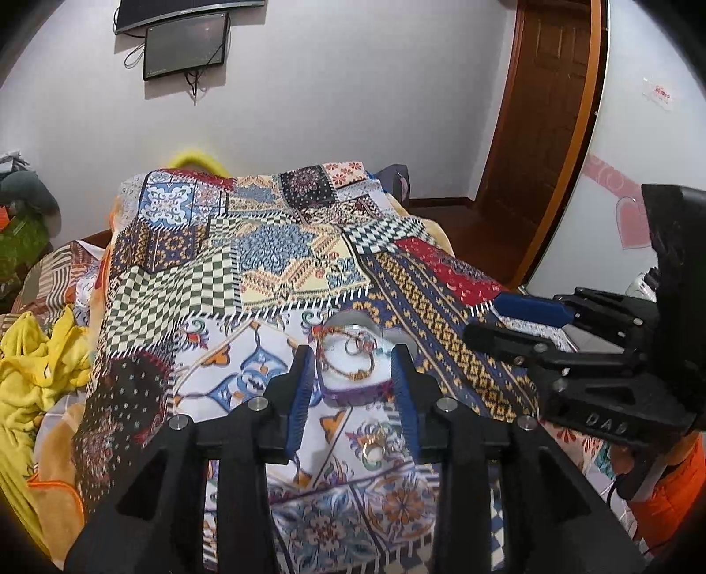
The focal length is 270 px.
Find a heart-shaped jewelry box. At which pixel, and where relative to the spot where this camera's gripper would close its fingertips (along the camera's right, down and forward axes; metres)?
(353, 384), offset (-0.001, 0.050, 0.090)

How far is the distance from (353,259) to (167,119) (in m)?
1.269

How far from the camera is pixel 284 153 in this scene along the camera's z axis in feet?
4.296

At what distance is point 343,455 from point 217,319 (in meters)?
0.195

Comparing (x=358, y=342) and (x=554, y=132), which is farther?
(x=554, y=132)

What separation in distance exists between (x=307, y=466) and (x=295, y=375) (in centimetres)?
12.3

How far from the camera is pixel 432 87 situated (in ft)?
4.397

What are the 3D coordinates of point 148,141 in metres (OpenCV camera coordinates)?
(-1.007, -0.703, 0.898)

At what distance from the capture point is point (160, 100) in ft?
2.637

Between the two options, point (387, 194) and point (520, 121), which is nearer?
point (387, 194)

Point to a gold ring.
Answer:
(375, 447)

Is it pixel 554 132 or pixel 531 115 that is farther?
pixel 531 115

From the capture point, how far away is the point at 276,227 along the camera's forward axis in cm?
43.0

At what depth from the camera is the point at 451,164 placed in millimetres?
1836

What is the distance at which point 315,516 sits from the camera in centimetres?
13.6

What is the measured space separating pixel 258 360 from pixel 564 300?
0.271m

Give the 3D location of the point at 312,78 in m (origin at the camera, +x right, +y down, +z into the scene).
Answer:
(-0.215, -1.048, 1.079)

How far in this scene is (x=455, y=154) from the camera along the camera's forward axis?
1.789 m

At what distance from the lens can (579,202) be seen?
81.6 cm
